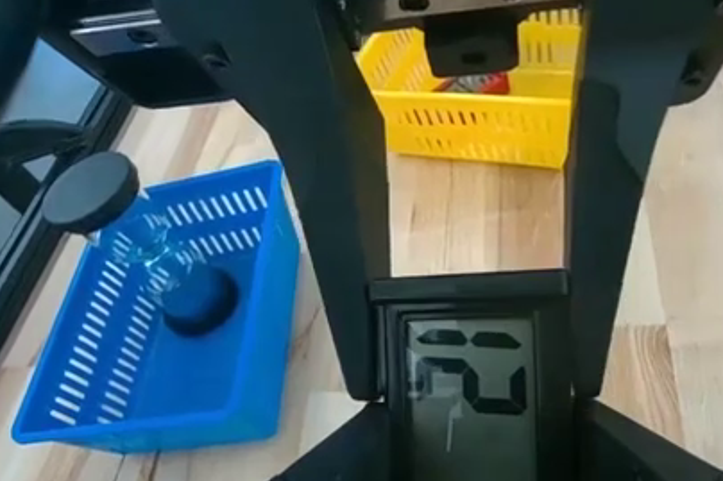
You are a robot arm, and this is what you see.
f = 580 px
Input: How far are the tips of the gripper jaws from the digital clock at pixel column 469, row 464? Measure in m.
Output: 0.014 metres.
